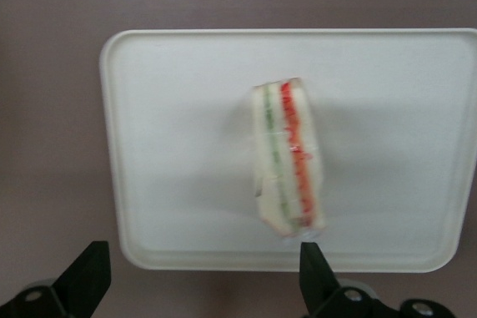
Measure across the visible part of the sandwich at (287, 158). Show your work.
Physical size ≈ 13.6 cm
Edges: (281, 81), (293, 236)
Size in the image = sqrt((293 - 281)^2 + (236 - 81)^2) = 155 px
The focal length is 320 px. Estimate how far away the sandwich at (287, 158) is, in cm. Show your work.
Distance = focal length * physical size / size in the image = 320 * 13.6 / 155 = 28.1 cm
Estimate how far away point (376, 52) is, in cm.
31.3
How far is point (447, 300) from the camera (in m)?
0.39
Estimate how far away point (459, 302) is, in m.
0.39
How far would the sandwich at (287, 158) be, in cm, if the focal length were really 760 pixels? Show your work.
Distance = focal length * physical size / size in the image = 760 * 13.6 / 155 = 66.7 cm
